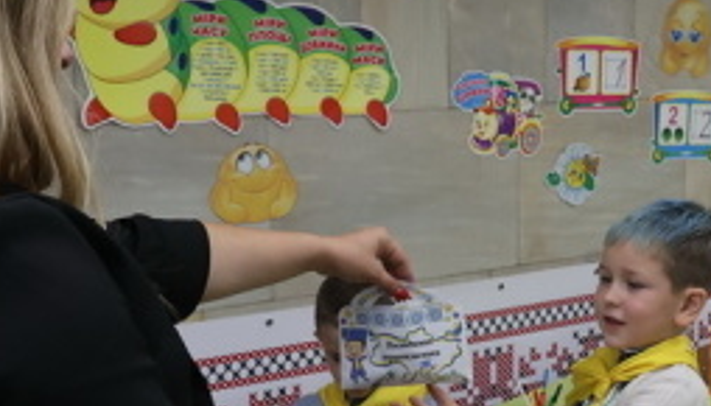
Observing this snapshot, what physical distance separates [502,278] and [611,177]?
1.96ft

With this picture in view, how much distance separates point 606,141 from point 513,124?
0.44 meters

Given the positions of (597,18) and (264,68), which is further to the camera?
(597,18)

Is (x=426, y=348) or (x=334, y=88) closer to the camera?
(x=426, y=348)

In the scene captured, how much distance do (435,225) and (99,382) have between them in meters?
2.78

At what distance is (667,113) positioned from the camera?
432 centimetres

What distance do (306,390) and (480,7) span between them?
51.3 inches

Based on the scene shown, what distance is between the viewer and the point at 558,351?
4090mm

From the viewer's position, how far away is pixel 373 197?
3.62 m

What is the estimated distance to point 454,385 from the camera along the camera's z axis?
2.07 m

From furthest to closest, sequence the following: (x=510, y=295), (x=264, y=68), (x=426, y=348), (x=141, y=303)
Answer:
(x=510, y=295)
(x=264, y=68)
(x=426, y=348)
(x=141, y=303)

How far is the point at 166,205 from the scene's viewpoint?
3228 mm

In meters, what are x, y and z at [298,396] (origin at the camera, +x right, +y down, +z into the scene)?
(-0.16, 0.56, 3.49)

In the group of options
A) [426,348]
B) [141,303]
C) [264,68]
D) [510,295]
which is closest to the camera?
[141,303]

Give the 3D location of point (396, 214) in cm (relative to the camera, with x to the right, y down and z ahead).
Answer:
(13, 3, 367)

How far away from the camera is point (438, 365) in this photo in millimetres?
1996

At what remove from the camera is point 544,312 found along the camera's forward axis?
4.05 m

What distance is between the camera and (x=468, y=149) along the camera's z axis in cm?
382

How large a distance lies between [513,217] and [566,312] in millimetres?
415

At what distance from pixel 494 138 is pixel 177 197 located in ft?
3.67

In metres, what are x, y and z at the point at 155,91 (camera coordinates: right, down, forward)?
(-0.51, -0.28, 3.18)

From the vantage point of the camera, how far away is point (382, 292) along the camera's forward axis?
1986 mm

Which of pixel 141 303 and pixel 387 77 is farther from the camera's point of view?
pixel 387 77
